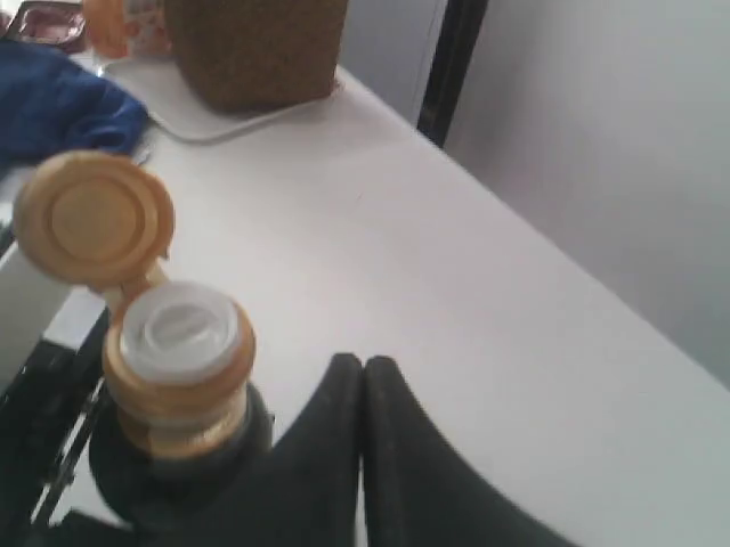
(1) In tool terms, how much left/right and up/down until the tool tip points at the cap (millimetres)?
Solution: 73 mm left and 26 mm up to line up with the cap.
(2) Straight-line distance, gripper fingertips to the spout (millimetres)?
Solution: roughly 64 mm
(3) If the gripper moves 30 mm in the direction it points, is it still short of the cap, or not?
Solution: yes
